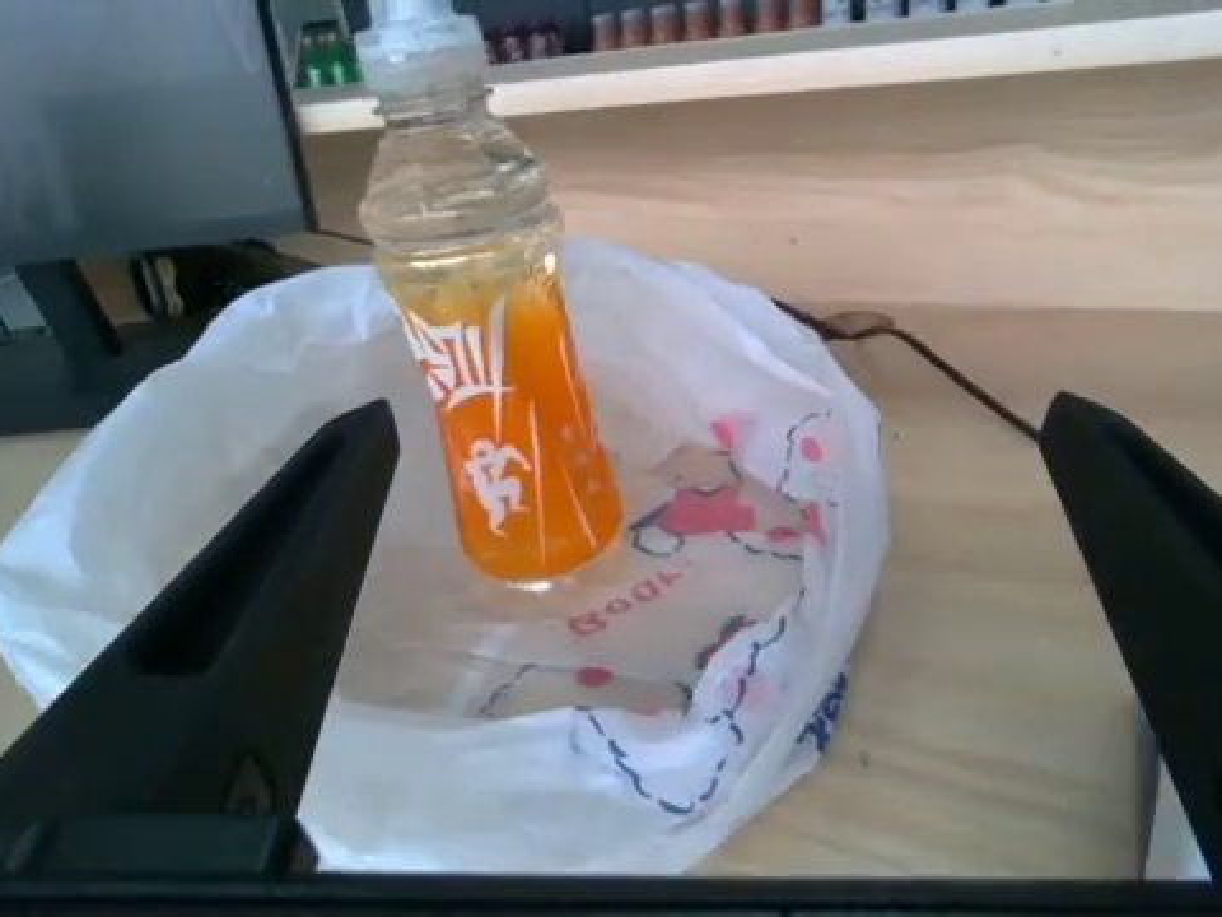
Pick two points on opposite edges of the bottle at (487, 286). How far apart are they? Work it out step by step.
Real span ≈ 6.2 cm
Edge pixels: (397, 314), (558, 265)
Apparent span = √((558 − 397)² + (314 − 265)²) = 168 px
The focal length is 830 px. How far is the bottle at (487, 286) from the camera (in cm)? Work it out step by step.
Depth = focal length × real span ÷ apparent span = 830 × 6.2 ÷ 168 = 30.6 cm
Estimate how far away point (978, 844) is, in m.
0.25
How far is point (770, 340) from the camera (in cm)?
39.1
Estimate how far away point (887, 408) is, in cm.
47.6
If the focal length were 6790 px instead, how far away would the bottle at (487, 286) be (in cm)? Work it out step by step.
Depth = focal length × real span ÷ apparent span = 6790 × 6.2 ÷ 168 = 250.6 cm
